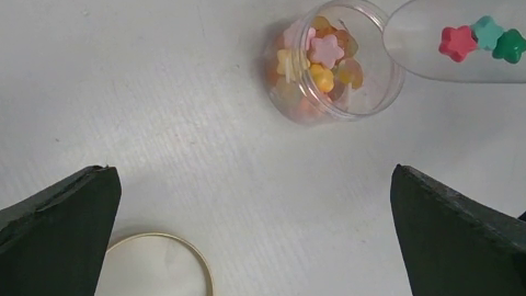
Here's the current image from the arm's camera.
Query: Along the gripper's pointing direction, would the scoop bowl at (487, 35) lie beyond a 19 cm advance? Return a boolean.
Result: false
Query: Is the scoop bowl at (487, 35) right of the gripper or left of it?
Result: right
